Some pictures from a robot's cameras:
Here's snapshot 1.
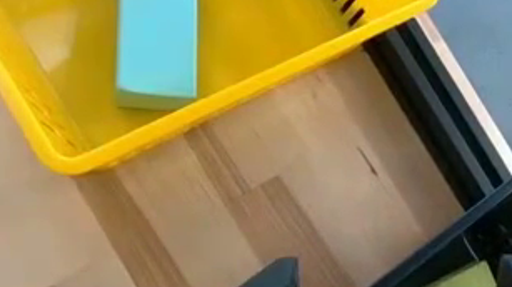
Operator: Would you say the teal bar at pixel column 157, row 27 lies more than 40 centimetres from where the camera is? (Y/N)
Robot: N
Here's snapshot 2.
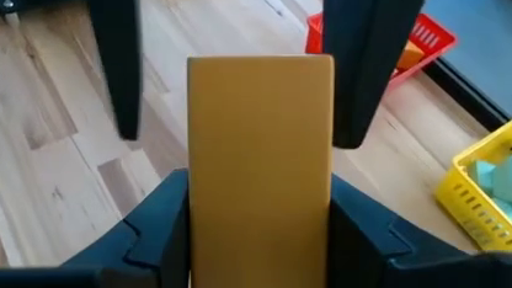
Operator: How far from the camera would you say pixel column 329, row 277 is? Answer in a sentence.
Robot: Relative to the camera, pixel column 329, row 277 sits at a depth of 8.8 centimetres.
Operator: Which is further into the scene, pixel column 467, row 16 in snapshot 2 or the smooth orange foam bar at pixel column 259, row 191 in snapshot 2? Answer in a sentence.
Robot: Depth comparison of pixel column 467, row 16 in snapshot 2 and the smooth orange foam bar at pixel column 259, row 191 in snapshot 2: the farther is pixel column 467, row 16 in snapshot 2.
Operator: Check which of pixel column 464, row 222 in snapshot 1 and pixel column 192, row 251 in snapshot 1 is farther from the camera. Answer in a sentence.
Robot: Looking at pixel column 464, row 222 in snapshot 1 and pixel column 192, row 251 in snapshot 1, the one further back is pixel column 192, row 251 in snapshot 1.
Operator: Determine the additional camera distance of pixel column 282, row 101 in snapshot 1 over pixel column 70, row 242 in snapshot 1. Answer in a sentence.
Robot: Compared with pixel column 70, row 242 in snapshot 1, pixel column 282, row 101 in snapshot 1 is farther from the lens by 3.6 centimetres.
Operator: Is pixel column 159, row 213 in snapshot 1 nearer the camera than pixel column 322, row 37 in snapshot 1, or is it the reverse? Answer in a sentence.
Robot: For pixel column 159, row 213 in snapshot 1 versus pixel column 322, row 37 in snapshot 1, closer to the camera is pixel column 159, row 213 in snapshot 1.
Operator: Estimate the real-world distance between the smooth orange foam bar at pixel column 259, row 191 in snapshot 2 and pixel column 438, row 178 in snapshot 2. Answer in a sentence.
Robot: A straight line from the smooth orange foam bar at pixel column 259, row 191 in snapshot 2 to pixel column 438, row 178 in snapshot 2 would be 40.3 centimetres long.
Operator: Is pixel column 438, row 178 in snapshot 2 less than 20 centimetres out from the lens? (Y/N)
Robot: N
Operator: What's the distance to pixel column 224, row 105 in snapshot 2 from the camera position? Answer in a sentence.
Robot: The image puts pixel column 224, row 105 in snapshot 2 at a depth of 7.9 centimetres.
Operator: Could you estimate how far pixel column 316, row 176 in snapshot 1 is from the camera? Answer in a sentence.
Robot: The camera sees pixel column 316, row 176 in snapshot 1 at a depth of 23.6 centimetres.
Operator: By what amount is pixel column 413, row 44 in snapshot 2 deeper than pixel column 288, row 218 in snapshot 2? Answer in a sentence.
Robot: The additional distance from the camera to pixel column 413, row 44 in snapshot 2, beyond pixel column 288, row 218 in snapshot 2, is 41.8 centimetres.
